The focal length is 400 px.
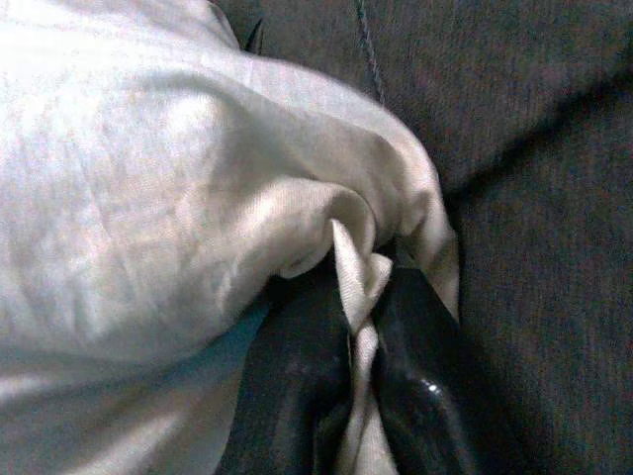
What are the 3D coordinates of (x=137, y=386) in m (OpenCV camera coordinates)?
(-0.034, 0.029, 0.077)

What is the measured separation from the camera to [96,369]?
70mm

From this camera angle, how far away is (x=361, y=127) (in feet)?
0.29

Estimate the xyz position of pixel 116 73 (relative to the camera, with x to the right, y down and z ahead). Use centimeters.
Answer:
(-3.4, -2.7, 6.7)

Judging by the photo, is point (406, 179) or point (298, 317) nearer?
point (298, 317)

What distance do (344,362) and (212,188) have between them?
0.03 m

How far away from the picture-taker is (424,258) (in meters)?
0.10

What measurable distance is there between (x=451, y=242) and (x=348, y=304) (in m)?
0.04

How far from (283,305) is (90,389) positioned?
4.1 centimetres

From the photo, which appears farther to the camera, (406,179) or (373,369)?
(406,179)

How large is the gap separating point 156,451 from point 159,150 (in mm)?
57

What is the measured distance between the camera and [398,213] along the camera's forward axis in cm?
8.8

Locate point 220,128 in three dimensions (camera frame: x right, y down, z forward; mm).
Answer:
(-15, -16, 63)

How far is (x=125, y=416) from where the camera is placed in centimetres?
7.9

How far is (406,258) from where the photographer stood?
77mm

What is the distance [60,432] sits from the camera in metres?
0.08

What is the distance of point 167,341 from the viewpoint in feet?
0.22

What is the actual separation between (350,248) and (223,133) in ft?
0.09

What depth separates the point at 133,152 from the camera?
6.2 centimetres
